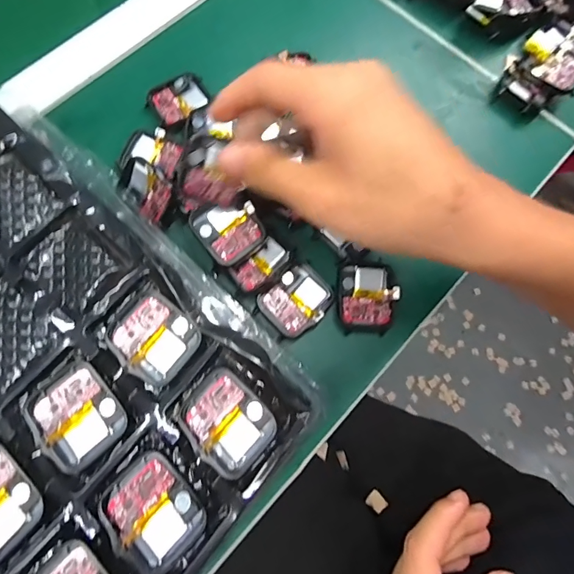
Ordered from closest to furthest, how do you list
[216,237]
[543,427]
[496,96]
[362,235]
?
[362,235] < [216,237] < [496,96] < [543,427]

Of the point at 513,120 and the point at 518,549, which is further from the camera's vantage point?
the point at 518,549

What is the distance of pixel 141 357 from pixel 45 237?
8.4 centimetres

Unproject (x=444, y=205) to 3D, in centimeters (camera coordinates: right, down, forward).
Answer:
(6.7, -3.7, 17.7)

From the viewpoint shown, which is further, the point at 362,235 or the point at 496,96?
the point at 496,96

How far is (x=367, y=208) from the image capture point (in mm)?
183

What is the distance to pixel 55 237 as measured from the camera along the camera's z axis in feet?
0.674

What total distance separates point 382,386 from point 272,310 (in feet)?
2.508

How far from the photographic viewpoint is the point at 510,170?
0.311m

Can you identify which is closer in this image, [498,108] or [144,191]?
[144,191]

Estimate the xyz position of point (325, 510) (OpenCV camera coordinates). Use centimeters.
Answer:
(3.0, 19.0, 38.1)

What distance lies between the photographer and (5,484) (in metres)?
0.178

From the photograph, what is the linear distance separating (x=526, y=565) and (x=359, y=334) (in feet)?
0.728

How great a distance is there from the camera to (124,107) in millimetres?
290

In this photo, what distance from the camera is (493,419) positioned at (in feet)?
3.194

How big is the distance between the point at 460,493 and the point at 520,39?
0.341m

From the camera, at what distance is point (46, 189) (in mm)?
209

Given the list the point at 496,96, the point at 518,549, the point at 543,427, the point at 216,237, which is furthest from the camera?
the point at 543,427

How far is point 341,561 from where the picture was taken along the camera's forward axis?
374 mm

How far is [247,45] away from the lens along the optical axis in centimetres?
32.4

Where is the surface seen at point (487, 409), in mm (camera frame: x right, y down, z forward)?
(437, 258, 976)

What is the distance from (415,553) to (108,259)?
0.240 meters

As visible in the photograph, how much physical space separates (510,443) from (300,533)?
761 mm
